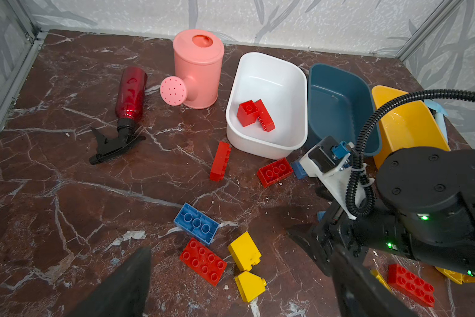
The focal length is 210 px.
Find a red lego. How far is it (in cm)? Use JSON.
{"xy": [197, 256], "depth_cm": 29.8}
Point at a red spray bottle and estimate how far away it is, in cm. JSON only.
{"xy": [113, 147], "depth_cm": 34.7}
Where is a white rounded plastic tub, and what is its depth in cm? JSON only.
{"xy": [271, 79], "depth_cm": 54.3}
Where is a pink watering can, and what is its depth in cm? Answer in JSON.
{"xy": [193, 89], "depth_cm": 39.4}
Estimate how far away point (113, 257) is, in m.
0.292
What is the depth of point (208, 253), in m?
0.304
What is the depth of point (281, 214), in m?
0.376
